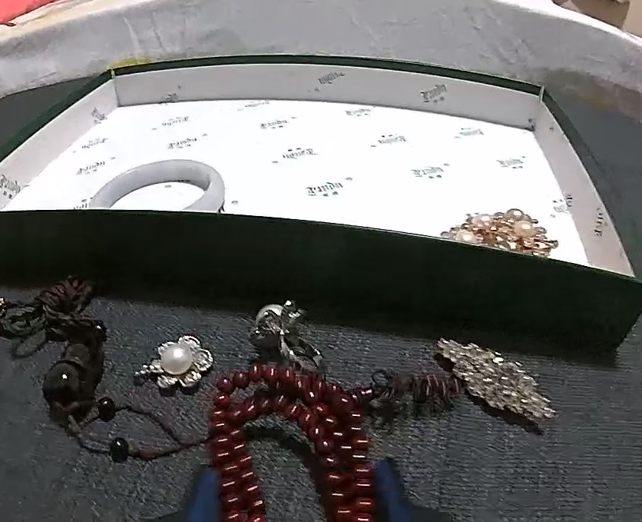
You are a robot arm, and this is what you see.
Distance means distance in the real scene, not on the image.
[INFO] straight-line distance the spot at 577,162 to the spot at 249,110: 0.216 metres
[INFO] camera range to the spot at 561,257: 0.197 metres
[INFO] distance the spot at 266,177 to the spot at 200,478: 0.174 metres
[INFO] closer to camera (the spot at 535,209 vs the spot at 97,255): the spot at 97,255
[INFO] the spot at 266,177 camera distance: 0.244 metres
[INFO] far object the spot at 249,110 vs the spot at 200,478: the spot at 249,110
